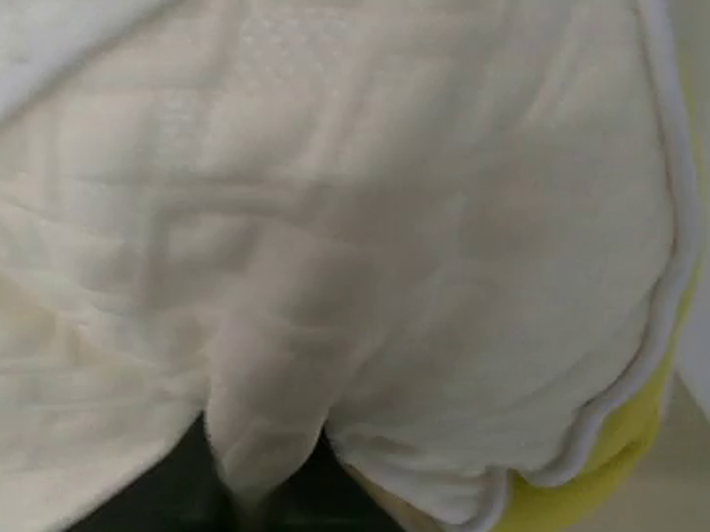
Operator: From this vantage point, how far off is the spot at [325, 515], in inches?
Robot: Depth: 3.4in.
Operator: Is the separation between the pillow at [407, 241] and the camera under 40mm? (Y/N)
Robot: N.
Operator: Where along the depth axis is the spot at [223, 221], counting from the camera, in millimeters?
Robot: 87mm.
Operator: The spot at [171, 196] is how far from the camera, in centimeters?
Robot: I'd estimate 8.5cm.
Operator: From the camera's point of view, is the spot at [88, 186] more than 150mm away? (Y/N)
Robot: N.
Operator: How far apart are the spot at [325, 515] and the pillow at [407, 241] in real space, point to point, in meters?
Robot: It comes to 0.033m.
